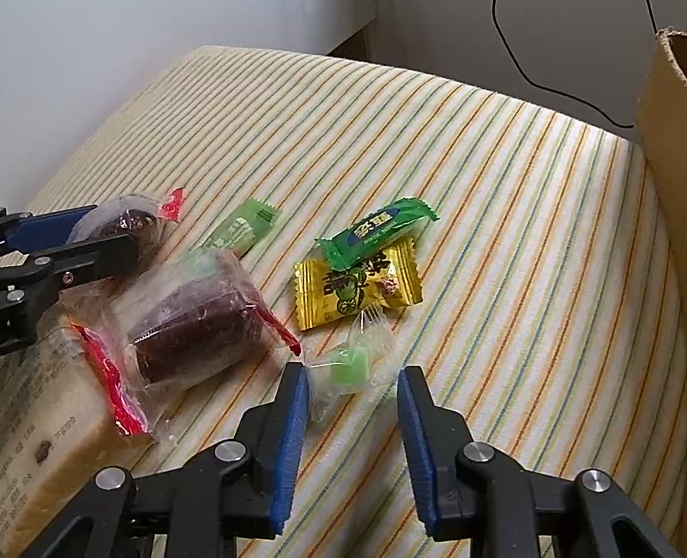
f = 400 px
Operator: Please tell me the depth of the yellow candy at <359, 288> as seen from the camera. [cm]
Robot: 14.1
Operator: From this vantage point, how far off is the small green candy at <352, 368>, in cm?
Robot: 12.7
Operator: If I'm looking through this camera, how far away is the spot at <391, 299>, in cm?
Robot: 13.9
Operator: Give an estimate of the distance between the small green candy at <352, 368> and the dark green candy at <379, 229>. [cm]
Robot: 5.3
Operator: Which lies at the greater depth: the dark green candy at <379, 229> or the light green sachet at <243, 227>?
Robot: light green sachet
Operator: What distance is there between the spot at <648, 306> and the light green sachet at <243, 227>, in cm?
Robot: 17.5
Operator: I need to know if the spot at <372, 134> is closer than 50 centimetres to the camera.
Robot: Yep.
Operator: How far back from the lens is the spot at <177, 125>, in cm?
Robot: 23.5
